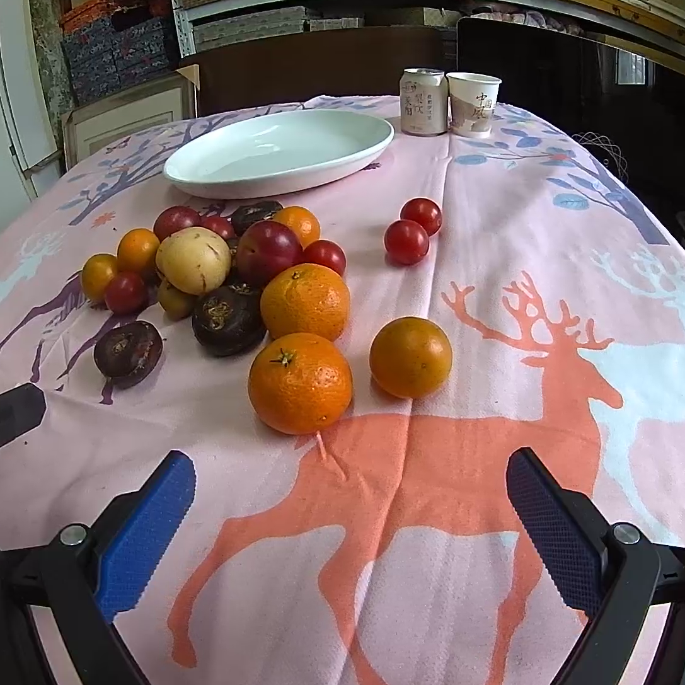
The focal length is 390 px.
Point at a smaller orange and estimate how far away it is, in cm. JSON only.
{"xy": [409, 367], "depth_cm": 16.4}
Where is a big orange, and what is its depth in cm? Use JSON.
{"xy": [300, 384], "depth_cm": 15.1}
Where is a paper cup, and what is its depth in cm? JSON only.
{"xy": [472, 104], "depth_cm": 40.8}
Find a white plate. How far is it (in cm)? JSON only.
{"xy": [281, 151], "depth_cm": 42.8}
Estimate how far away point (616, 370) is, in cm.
18.0
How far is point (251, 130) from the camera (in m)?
0.46
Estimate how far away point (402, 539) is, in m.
0.13
